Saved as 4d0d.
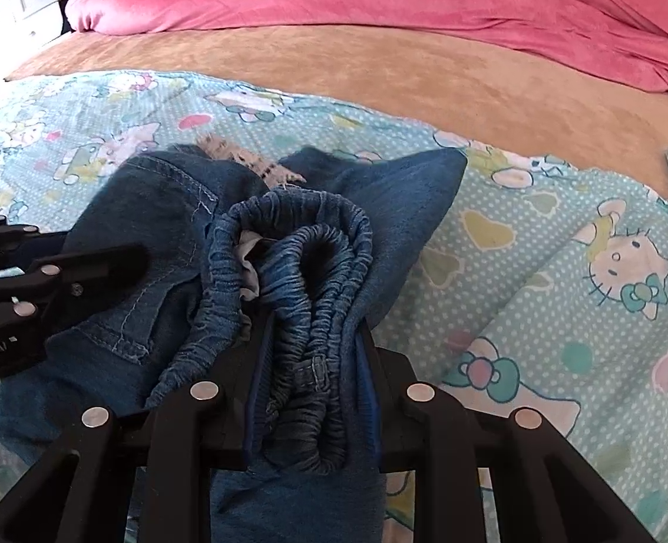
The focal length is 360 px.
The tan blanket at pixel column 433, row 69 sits 0.379 meters from the camera.
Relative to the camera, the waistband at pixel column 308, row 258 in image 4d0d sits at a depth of 0.120 meters.
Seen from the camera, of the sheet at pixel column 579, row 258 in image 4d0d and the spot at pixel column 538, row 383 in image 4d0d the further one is the sheet at pixel column 579, row 258 in image 4d0d.
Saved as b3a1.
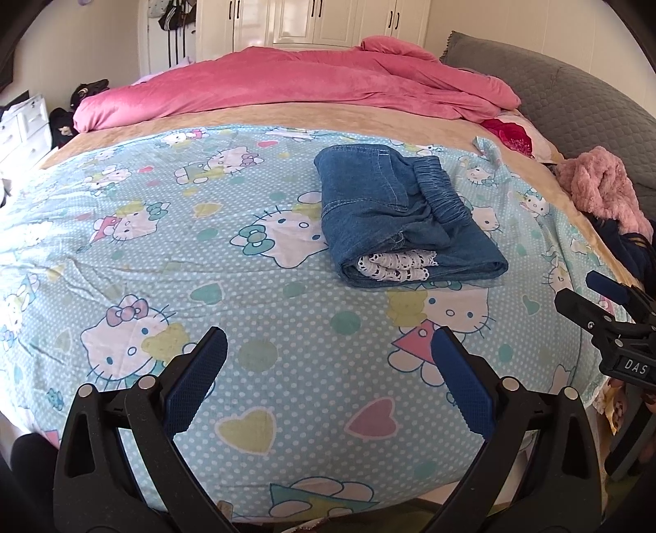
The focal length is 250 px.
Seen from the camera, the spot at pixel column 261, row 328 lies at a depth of 0.169 meters.
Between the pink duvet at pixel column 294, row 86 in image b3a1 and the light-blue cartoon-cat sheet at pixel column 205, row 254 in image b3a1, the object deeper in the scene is the pink duvet.
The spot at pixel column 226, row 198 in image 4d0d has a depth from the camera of 0.139 meters.
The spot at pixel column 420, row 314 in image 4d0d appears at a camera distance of 0.189 meters.
